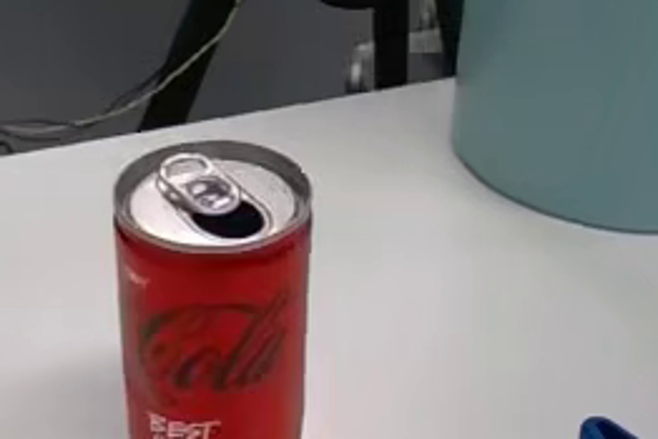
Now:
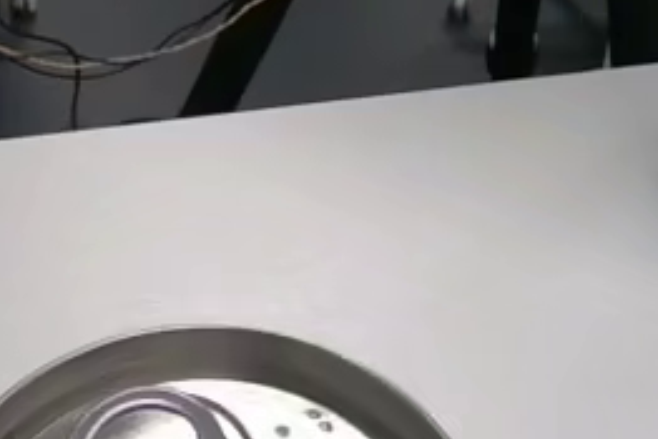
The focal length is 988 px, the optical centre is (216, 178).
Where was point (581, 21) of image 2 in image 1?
hidden
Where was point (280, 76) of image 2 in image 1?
hidden
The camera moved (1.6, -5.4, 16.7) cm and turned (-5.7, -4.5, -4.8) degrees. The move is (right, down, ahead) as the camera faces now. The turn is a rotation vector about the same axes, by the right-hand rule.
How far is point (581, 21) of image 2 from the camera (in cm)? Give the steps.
Same point in image 1: hidden, so can't triangulate
Depth by eye ≈ 213.3 cm
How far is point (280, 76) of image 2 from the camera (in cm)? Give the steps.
Same point in image 1: hidden, so can't triangulate
Depth by eye ≈ 195.4 cm
